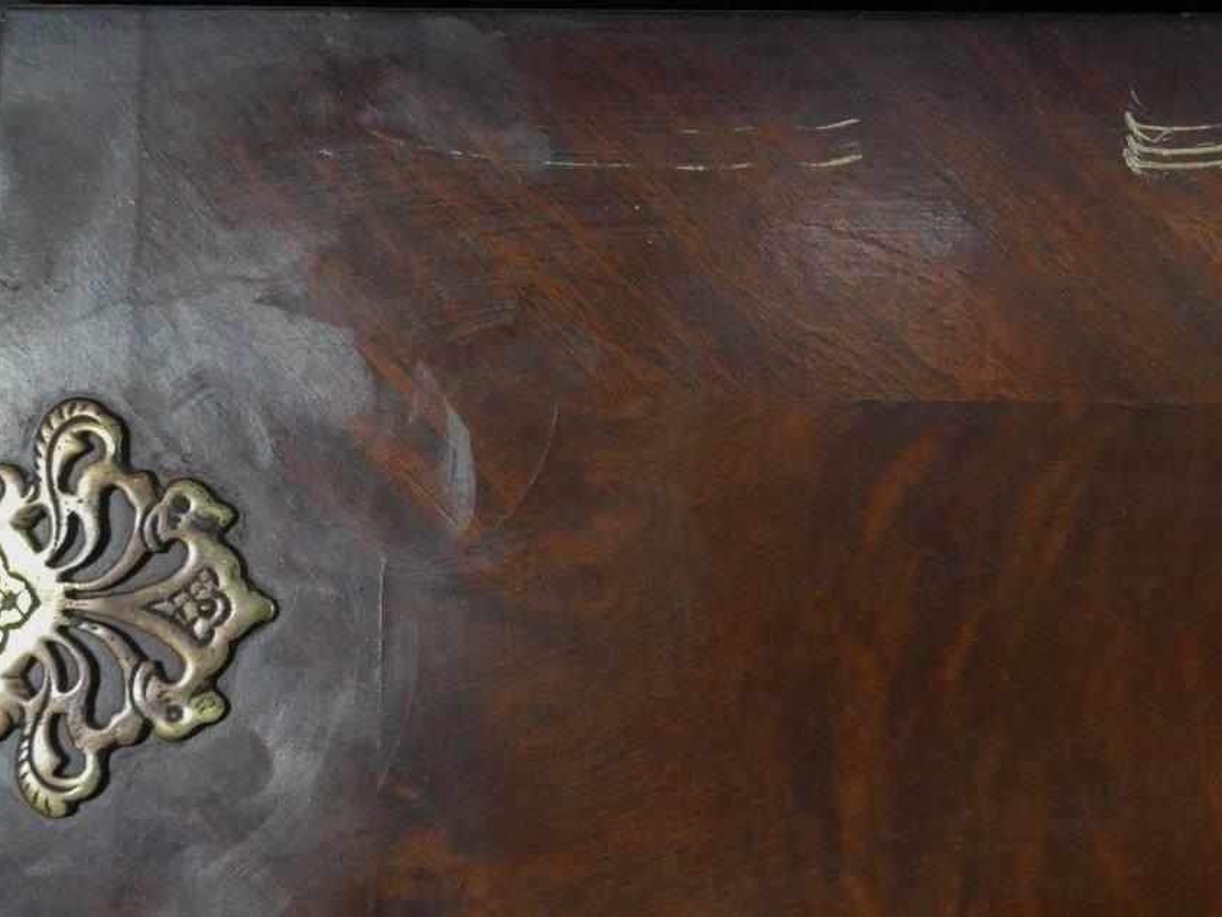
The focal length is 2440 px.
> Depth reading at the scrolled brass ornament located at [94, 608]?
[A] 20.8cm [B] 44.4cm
B
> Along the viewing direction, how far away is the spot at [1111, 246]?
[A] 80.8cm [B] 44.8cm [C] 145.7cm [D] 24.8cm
B
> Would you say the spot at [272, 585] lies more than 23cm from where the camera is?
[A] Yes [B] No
A
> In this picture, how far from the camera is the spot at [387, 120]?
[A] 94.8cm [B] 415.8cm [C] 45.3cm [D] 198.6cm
C
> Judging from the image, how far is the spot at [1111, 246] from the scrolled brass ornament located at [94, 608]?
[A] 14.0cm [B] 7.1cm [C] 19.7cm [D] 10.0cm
C
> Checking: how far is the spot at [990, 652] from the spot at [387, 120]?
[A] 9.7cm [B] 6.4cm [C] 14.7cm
C
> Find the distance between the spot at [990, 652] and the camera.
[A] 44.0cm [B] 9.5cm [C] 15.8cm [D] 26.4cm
A
